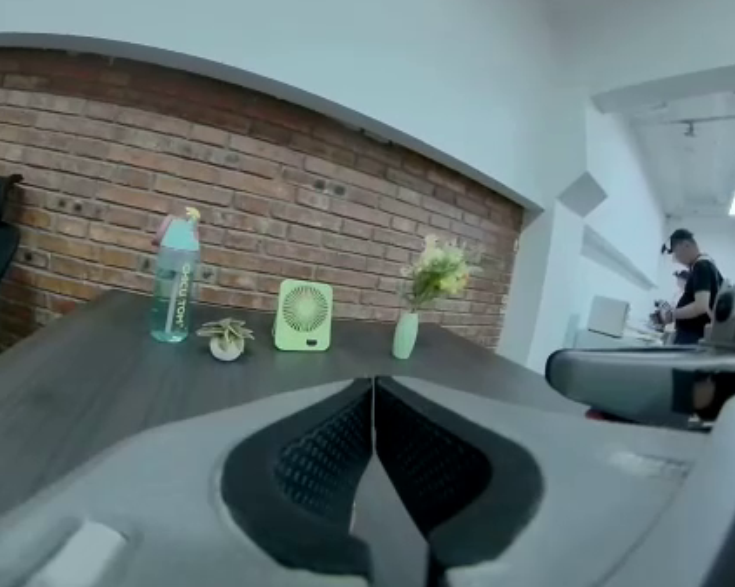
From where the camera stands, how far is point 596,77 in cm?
86.3

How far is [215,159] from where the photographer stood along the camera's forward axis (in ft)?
2.138

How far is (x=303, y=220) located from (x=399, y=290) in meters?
0.461

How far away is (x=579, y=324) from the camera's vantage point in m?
1.829

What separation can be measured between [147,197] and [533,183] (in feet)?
5.206

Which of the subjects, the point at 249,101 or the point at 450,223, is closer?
the point at 249,101

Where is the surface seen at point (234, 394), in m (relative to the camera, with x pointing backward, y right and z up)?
(-0.392, -0.210, -0.165)

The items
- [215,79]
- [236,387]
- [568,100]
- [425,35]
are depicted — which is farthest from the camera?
[568,100]

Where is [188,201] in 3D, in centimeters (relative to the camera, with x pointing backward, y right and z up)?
(-65.2, -52.5, 25.2)

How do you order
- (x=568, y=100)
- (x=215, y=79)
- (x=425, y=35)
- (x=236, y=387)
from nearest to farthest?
(x=236, y=387) < (x=215, y=79) < (x=425, y=35) < (x=568, y=100)

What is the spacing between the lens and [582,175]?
0.984 metres

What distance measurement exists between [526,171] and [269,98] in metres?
1.170

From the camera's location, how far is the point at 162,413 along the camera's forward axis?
0.295 m

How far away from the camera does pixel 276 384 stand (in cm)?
45.8

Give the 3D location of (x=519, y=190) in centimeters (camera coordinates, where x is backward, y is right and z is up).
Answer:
(-105.3, 71.9, 46.5)

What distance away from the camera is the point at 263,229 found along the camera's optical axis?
2.517 ft

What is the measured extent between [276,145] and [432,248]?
22.75 inches

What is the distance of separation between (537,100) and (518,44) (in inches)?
13.23

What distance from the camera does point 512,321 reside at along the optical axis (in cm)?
132.2

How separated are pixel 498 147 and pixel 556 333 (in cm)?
109.4

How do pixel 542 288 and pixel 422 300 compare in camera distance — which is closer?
pixel 422 300

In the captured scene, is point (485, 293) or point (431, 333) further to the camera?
point (485, 293)

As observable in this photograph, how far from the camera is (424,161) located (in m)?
0.953
